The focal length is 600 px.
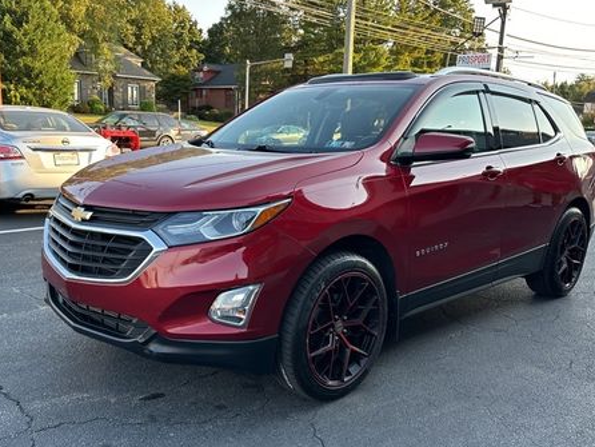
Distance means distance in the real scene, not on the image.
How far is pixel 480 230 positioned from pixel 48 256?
2811mm

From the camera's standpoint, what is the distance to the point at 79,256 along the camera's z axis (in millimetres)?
3107

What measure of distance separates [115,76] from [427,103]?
5520 centimetres

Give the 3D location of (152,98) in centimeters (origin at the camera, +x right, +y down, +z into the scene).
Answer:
(-1449, -1253, 6012)

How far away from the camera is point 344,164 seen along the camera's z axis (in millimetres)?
3303

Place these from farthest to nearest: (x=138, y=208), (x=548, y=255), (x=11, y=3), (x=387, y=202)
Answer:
(x=11, y=3) > (x=548, y=255) > (x=387, y=202) > (x=138, y=208)

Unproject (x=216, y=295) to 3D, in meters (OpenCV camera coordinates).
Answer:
(-0.38, 0.34, 2.82)

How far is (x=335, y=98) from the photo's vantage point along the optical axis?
4.21m

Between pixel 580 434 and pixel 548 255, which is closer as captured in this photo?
pixel 580 434

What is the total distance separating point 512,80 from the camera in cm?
496

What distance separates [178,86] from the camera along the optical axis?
226 ft

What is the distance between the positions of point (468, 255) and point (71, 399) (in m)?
2.67

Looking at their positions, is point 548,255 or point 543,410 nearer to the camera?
point 543,410

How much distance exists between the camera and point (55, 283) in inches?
129

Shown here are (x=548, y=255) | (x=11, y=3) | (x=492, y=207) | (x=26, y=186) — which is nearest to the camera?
(x=492, y=207)

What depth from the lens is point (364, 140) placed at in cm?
364

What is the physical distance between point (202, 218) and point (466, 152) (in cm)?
194

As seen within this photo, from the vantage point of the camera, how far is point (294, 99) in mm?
4504

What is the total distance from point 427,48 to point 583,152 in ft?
183

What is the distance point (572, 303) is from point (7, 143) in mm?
6852

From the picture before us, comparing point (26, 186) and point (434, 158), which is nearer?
point (434, 158)

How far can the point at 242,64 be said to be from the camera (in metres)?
61.0

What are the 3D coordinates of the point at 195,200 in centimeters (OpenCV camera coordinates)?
(-48, -11, 284)
